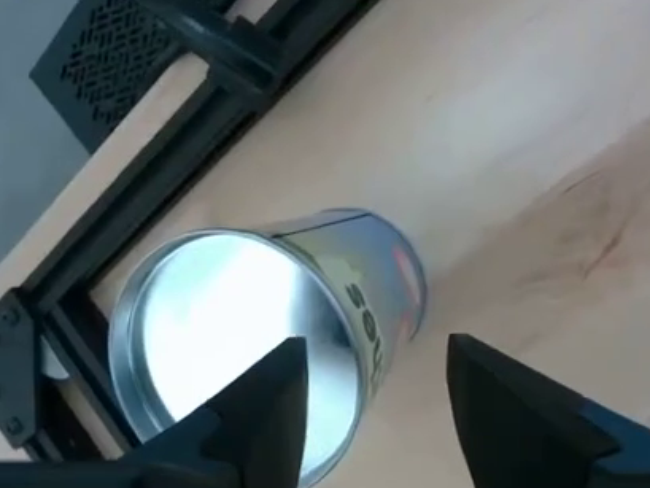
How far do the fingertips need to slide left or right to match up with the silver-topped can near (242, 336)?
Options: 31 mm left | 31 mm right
31 mm left

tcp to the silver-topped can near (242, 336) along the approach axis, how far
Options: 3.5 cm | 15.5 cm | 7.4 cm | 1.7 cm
1.7 cm

